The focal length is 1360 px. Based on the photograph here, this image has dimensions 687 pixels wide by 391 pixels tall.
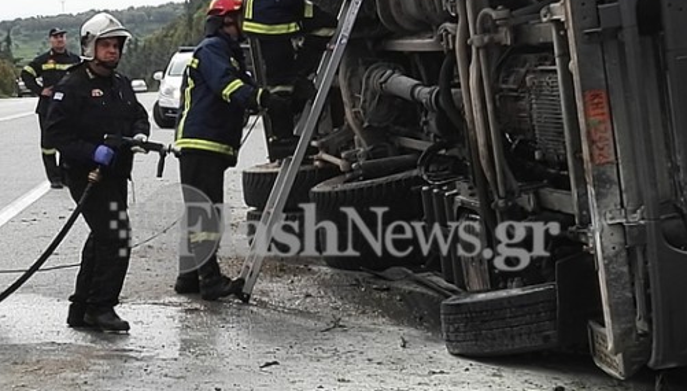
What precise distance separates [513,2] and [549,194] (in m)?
0.86

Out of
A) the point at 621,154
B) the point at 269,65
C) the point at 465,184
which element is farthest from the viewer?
the point at 269,65

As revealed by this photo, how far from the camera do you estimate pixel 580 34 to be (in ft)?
16.2

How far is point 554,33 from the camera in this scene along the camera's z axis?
203 inches

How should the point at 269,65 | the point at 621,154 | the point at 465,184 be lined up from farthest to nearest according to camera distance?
1. the point at 269,65
2. the point at 465,184
3. the point at 621,154

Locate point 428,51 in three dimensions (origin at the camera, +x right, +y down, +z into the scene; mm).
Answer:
(477, -809, 7672)

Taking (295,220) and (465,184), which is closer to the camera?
(465,184)

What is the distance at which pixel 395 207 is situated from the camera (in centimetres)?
794

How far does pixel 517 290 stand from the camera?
578 centimetres

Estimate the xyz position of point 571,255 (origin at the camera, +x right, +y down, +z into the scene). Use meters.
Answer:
(0.92, 0.24, 5.59)

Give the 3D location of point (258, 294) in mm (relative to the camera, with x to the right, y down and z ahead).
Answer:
(-501, 582, 8025)

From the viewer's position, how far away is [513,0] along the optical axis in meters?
5.97

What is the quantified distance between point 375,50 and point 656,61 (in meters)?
3.62

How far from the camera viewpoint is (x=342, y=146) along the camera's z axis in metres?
9.21

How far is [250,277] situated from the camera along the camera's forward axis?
7.70 m

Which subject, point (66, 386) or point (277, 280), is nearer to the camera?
point (66, 386)

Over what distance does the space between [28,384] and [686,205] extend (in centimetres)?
276

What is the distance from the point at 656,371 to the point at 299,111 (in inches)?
122

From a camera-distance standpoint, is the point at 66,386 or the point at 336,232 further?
the point at 336,232

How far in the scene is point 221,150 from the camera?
25.6 ft

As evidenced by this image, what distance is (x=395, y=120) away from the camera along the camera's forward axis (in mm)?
8462

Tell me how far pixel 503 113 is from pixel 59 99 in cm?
245

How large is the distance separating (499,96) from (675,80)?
122cm
